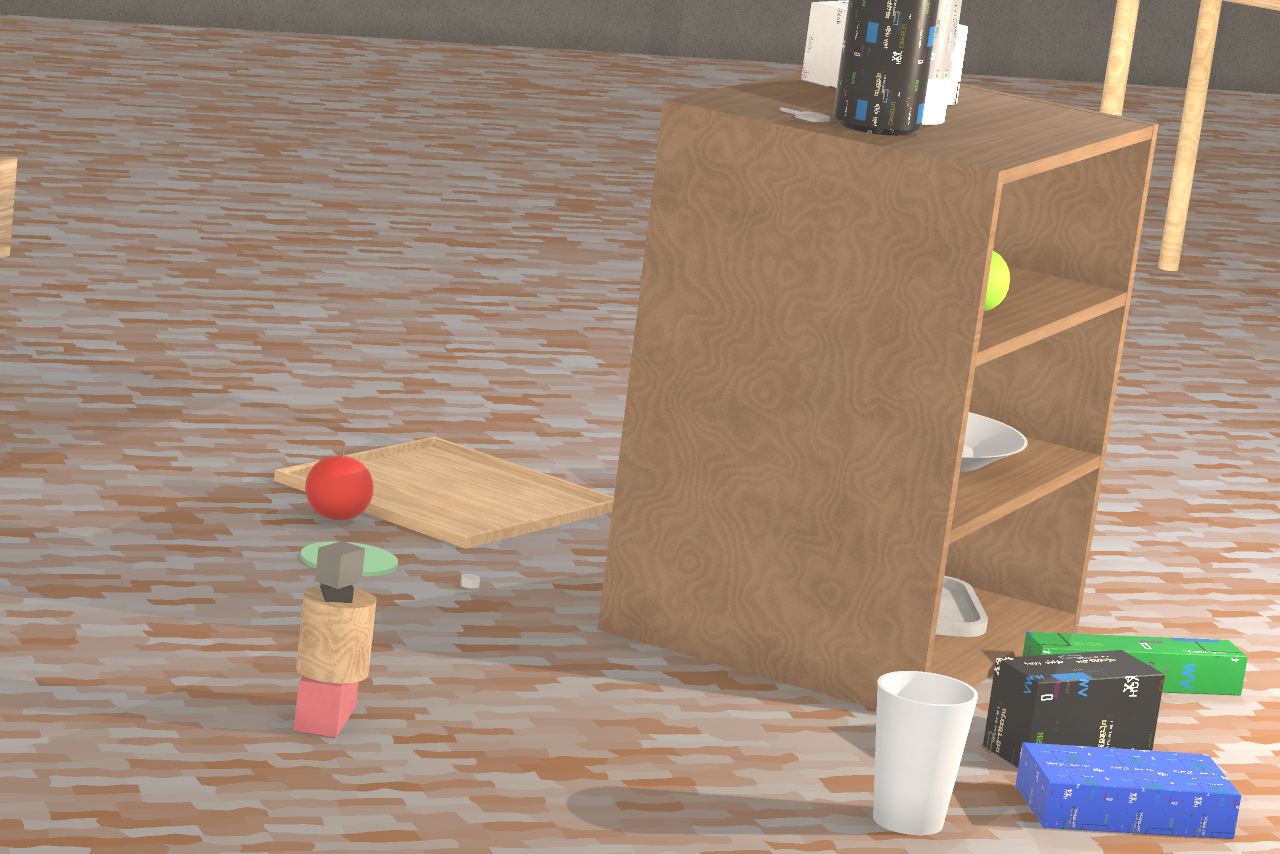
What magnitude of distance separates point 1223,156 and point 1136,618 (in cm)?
265.6

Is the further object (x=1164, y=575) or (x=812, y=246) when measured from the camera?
(x=1164, y=575)

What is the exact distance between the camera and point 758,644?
3.227 metres

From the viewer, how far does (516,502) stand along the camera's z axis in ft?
11.956

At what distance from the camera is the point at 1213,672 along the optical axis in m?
3.329

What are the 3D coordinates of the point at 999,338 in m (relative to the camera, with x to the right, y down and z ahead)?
(0.305, -0.075, 3.157)

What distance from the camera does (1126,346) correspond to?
464.3 centimetres

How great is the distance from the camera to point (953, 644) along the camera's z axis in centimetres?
334.6

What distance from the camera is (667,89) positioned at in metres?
6.042

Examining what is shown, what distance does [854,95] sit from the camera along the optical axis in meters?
3.139

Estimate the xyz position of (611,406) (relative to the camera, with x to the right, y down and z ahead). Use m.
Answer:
(-0.031, -0.022, 4.055)

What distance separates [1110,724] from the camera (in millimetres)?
3105

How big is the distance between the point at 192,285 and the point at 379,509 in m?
0.891

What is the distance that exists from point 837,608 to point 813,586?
28 mm

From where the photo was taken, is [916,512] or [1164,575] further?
[1164,575]

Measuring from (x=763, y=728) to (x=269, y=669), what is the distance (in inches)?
16.31

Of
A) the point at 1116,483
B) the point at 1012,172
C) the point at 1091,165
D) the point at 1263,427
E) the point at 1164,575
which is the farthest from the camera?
the point at 1263,427
